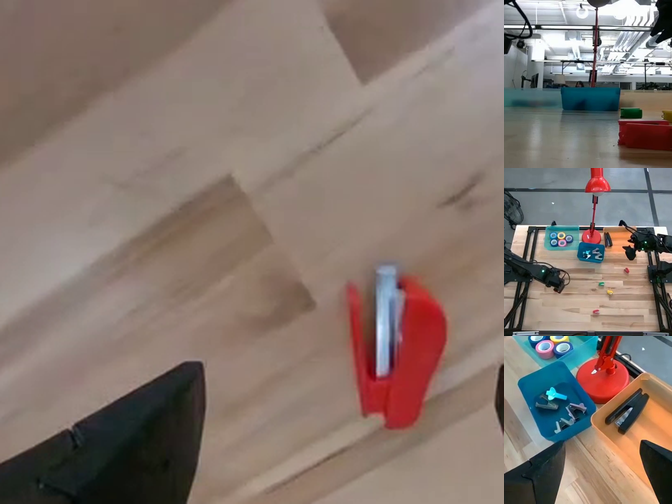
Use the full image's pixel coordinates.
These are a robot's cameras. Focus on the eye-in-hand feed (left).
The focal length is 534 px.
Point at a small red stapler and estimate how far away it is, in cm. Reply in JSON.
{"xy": [404, 355], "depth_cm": 14.3}
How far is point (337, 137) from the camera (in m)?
0.138
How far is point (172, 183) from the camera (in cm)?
13.9
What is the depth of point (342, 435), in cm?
16.8
